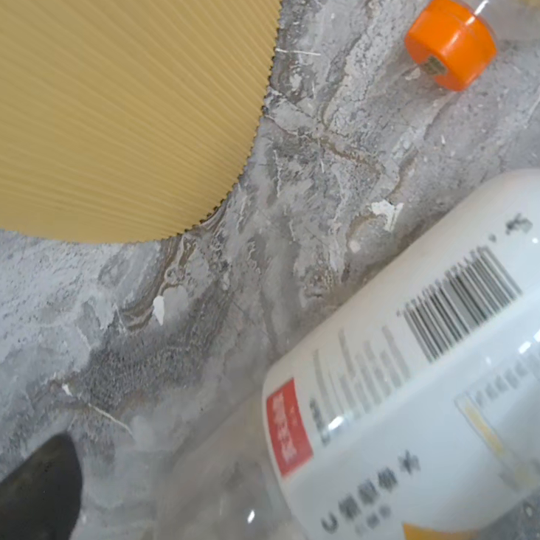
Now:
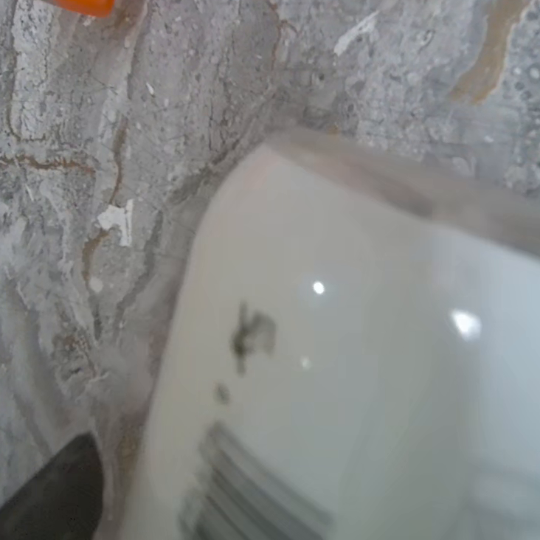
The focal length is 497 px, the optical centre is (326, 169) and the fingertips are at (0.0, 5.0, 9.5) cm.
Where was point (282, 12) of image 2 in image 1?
out of view
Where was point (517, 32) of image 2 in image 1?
out of view
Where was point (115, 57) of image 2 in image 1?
[422, 109]
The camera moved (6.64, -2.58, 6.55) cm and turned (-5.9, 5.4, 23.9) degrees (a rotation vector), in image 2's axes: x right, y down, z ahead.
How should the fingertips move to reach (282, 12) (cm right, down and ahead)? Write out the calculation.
Same point in image 1: out of view, so can't triangulate
Depth by eye: about 12.6 cm
Right of the camera: about -1.1 cm
Down from the camera: about -3.7 cm
Offset = (right, down, depth) - fingertips = (-1.1, -3.7, 12.6) - (0.0, 5.0, 9.5) = (-1.1, -8.7, 3.1) cm
Would the fingertips close on that exact spot? no
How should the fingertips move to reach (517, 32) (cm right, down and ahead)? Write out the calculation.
Same point in image 1: out of view, so can't triangulate
Depth by eye: about 10.5 cm
Right of the camera: about 4.1 cm
Down from the camera: about -2.7 cm
Offset = (right, down, depth) - fingertips = (4.1, -2.7, 10.5) - (0.0, 5.0, 9.5) = (4.1, -7.7, 1.0) cm
Would the fingertips close on that exact spot? no
